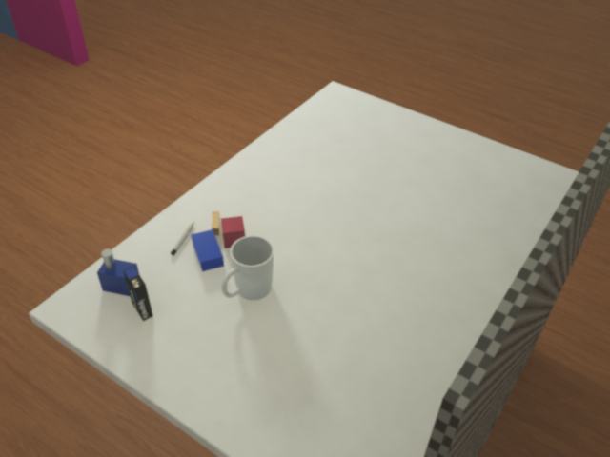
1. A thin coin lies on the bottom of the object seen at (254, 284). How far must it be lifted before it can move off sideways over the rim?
9.9 cm.
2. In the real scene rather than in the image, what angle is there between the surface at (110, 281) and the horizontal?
90 deg.
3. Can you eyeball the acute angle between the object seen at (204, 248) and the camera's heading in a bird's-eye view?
22 deg.
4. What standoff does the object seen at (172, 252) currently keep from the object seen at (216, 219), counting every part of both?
4.0 cm.
